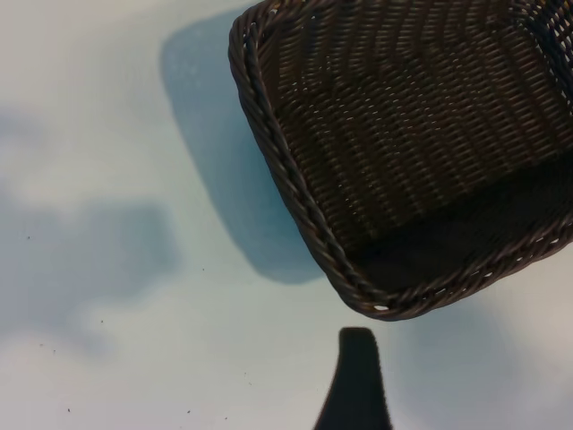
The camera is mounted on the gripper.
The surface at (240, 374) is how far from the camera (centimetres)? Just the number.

31.5

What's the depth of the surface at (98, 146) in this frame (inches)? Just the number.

13.3

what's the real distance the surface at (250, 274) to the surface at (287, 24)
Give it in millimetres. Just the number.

172

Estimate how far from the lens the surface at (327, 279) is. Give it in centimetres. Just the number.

34.4

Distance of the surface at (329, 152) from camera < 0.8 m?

yes

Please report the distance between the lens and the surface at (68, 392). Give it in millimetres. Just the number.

294

